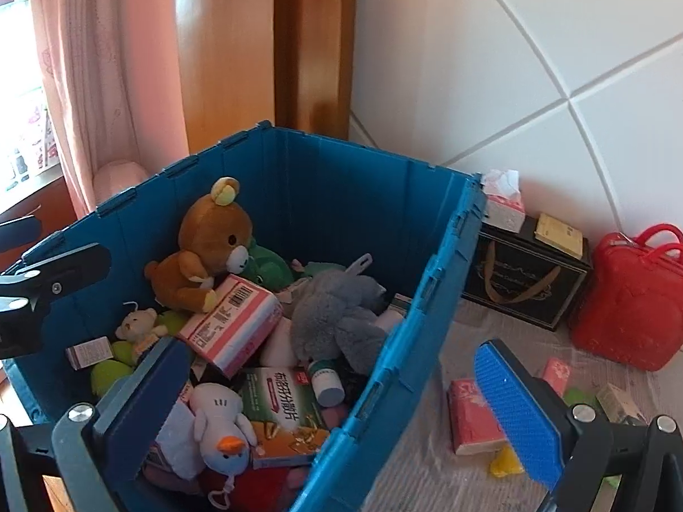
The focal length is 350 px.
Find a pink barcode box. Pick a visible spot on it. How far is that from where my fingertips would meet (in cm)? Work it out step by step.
Where the fingertips would meet: pixel (333, 335), depth ~ 12.9 cm
Pink barcode box: pixel (232, 320), depth ~ 40.2 cm
Forward = object depth - fingertip depth = 40.2 - 12.9 = 27.3 cm
Right of the fingertips ~ -12.0 cm
Down from the fingertips ~ 6.2 cm
Distance = sqrt(forward**2 + right**2 + down**2) = sqrt(27.3**2 + (-12.0)**2 + 6.2**2) = 30.5 cm
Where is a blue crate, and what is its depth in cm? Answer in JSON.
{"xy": [346, 209], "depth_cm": 62.1}
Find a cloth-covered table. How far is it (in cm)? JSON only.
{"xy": [415, 495], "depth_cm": 37.2}
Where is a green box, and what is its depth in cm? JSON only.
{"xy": [279, 405], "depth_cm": 35.2}
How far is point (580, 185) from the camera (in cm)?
55.4
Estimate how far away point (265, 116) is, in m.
0.68
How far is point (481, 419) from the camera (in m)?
0.42
